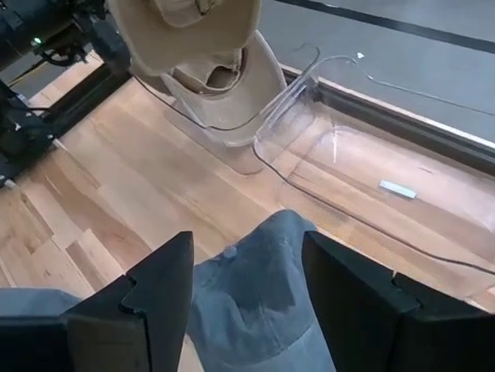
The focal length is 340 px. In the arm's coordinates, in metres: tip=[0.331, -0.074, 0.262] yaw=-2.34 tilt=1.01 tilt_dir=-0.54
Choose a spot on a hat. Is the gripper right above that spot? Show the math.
Hat: pixel (253, 330)
Where the gripper would land: (329, 363)
Gap right in the picture ≈ -0.058 m
Gap up in the picture ≈ 0.021 m
Picture right, in the arm's axes = (cos(yaw), sin(yaw)) = (cos(-2.34), sin(-2.34)) = (-0.696, -0.718)
Picture up, in the arm's axes = (-sin(yaw), cos(yaw)) = (0.718, -0.696)
Move = gap right × picture right + gap up × picture up = -0.058 × (-0.696, -0.718) + 0.021 × (0.718, -0.696) = (0.055, 0.027) m
New position = tip + move = (0.331, -0.074) + (0.055, 0.027) = (0.386, -0.047) m
Distance to move = √(0.055² + 0.027²) = 0.061 m
Lined up (within 0.02 m)? 0.061 ≥ 0.02, so no
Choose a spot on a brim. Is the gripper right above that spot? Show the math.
Brim: pixel (226, 112)
Where the gripper would land: (329, 363)
Gap right in the picture ≈ -0.081 m
Gap up in the picture ≈ 0.308 m
Picture right, in the arm's axes = (cos(yaw), sin(yaw)) = (cos(-2.34), sin(-2.34)) = (-0.696, -0.718)
Picture up, in the arm's axes = (-sin(yaw), cos(yaw)) = (0.718, -0.696)
Move = gap right × picture right + gap up × picture up = -0.081 × (-0.696, -0.718) + 0.308 × (0.718, -0.696) = (0.278, -0.156) m
New position = tip + move = (0.331, -0.074) + (0.278, -0.156) = (0.609, -0.230) m
Distance to move = √(0.278² + (-0.156)²) = 0.319 m
Lined up (within 0.02 m)? 0.319 ≥ 0.02, so no
